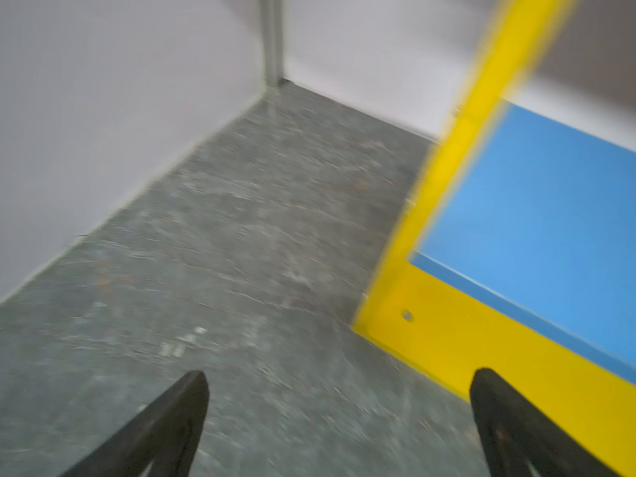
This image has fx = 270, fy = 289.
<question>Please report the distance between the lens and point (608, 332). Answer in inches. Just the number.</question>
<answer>4.7</answer>
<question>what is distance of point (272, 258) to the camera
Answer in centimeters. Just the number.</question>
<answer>29.9</answer>
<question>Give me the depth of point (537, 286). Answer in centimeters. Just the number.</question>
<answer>12.9</answer>
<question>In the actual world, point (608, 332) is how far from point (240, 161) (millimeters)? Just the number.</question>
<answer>383</answer>
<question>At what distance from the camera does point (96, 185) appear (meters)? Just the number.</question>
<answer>0.339</answer>
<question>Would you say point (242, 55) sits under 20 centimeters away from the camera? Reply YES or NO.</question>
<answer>NO.</answer>
